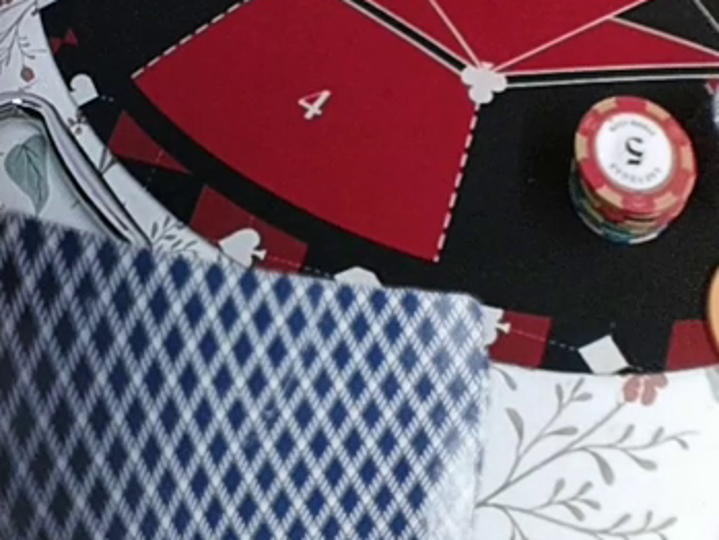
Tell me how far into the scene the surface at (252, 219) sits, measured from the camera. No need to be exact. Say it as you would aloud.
twenty-four centimetres
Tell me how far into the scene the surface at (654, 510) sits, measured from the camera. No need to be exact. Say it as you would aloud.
twenty-one centimetres
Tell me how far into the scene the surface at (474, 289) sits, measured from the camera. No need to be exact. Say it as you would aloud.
twenty-three centimetres
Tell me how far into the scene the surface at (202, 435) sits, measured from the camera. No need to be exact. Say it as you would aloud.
six centimetres
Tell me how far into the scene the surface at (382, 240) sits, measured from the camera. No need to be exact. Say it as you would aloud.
twenty-three centimetres
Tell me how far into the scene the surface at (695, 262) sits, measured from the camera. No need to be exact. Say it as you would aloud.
twenty-three centimetres
